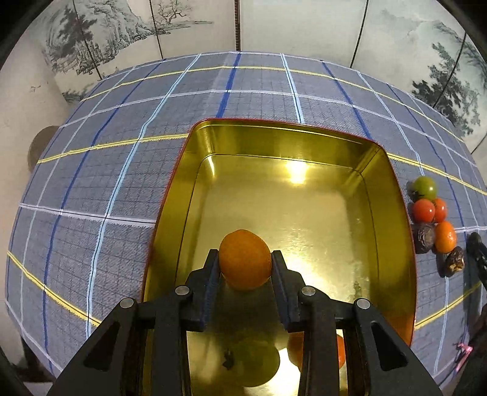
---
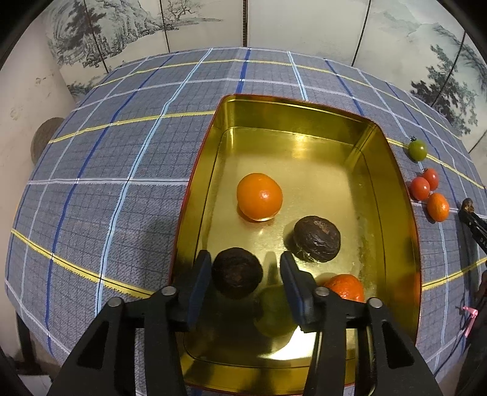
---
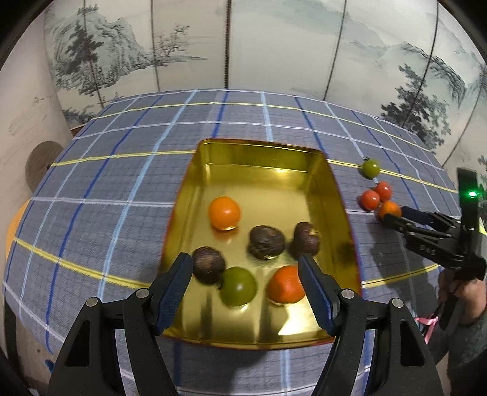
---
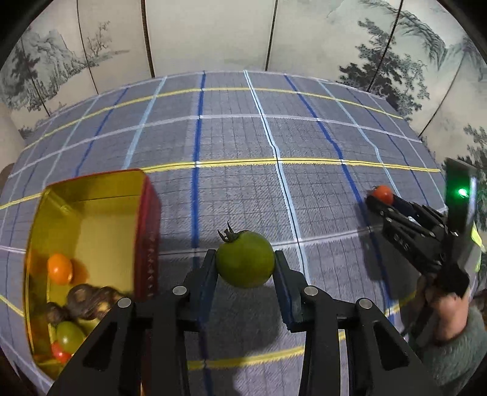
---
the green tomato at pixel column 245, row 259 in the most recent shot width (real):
3 cm
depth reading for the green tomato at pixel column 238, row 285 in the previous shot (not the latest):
15 cm
